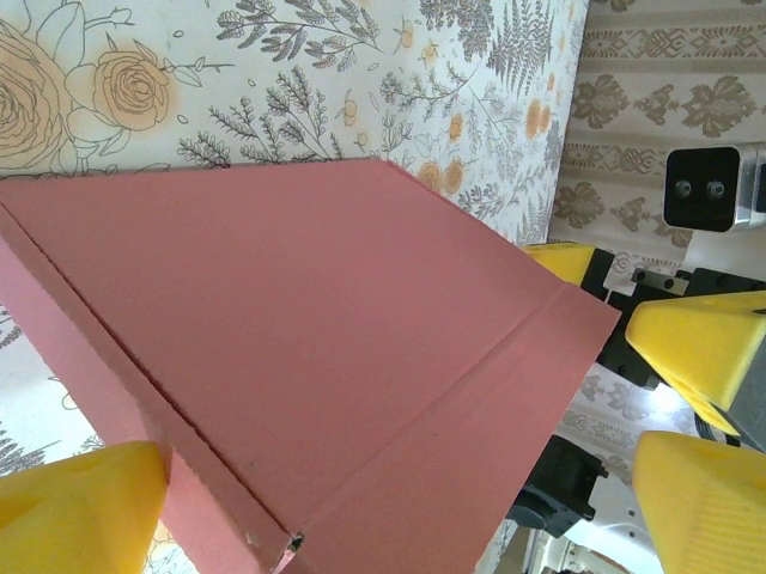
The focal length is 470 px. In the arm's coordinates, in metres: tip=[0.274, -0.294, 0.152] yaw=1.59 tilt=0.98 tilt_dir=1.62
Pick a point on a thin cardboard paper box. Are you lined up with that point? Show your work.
Thin cardboard paper box: pixel (352, 370)
Spot straight below the gripper: (348, 435)
Error right in the image ≈ 0.019 m
Error up in the image ≈ 0.001 m
Image right, in the arm's axes = (cos(yaw), sin(yaw)) = (cos(1.59), sin(1.59)) = (-0.019, 1.000)
Image up, in the arm's axes = (-sin(yaw), cos(yaw)) = (-1.000, -0.019)
Move = error right × image right + error up × image up = 0.019 × (-0.019, 1.000) + 0.001 × (-1.000, -0.019) = (-0.001, 0.019) m
Goal = tip + move = (0.274, -0.294) + (-0.001, 0.019) = (0.273, -0.275) m
Length of the move = √((-0.001)² + 0.019²) = 0.019 m
Lined up (within 0.02 m)? 0.019 < 0.02, so yes
